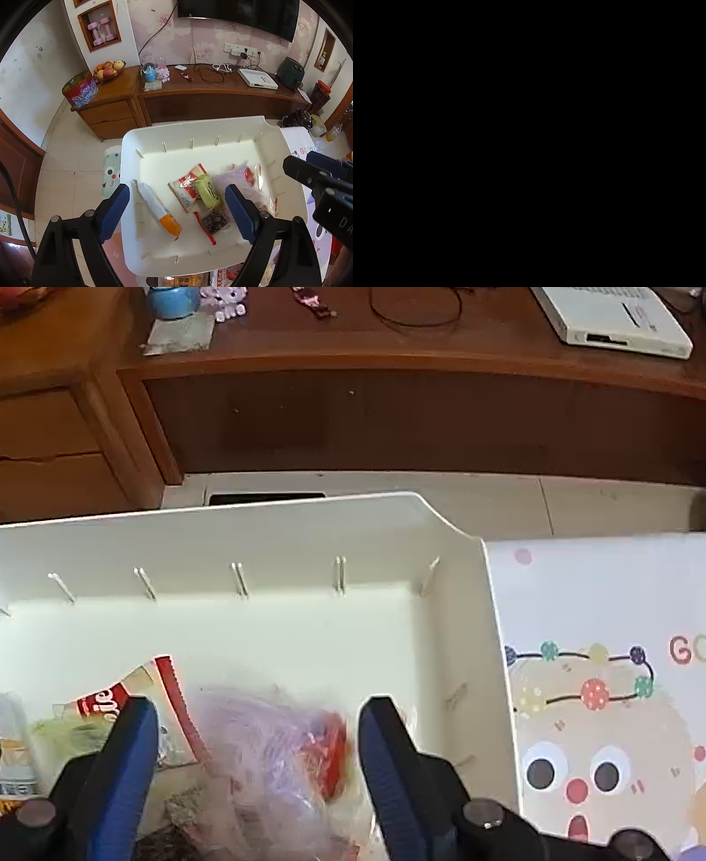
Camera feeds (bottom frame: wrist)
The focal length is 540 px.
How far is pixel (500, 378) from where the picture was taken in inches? Measured from the camera, pixel (500, 378) is 36.5 in away.
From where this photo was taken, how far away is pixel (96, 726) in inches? From where the picture was taken, pixel (96, 726) is about 10.2 in away.
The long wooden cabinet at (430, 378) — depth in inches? The camera's distance to the long wooden cabinet at (430, 378) comes out to 36.7 in.
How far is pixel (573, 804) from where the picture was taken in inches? The distance from the camera to pixel (573, 804) is 10.6 in.
